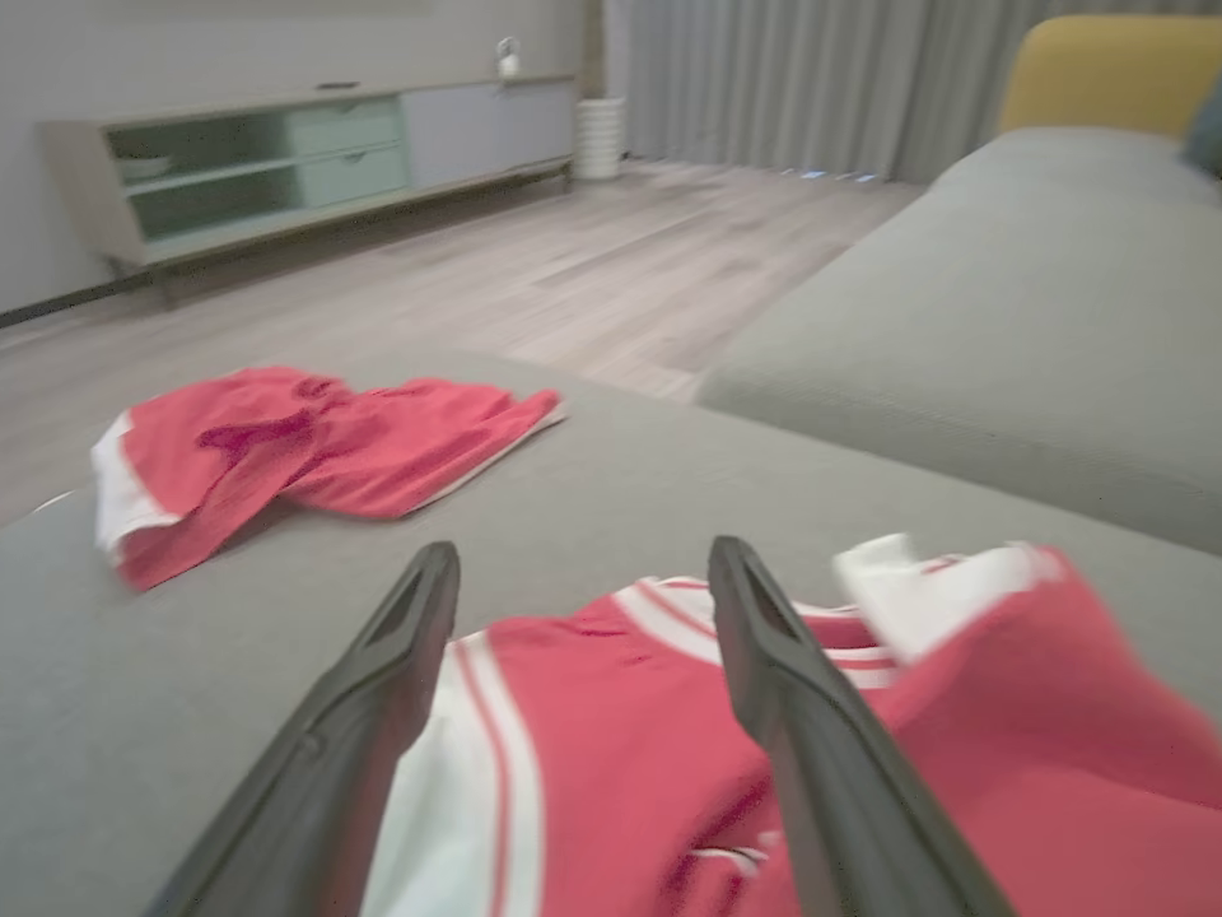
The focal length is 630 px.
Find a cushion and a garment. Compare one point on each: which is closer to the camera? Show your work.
Cushion: at (1063, 341), depth ≈ 53.0 cm
Garment: at (260, 434), depth ≈ 34.4 cm
Depths: 34.4 < 53.0
Closer: garment
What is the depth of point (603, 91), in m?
3.181
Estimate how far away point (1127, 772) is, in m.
0.168
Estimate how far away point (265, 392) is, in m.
0.369
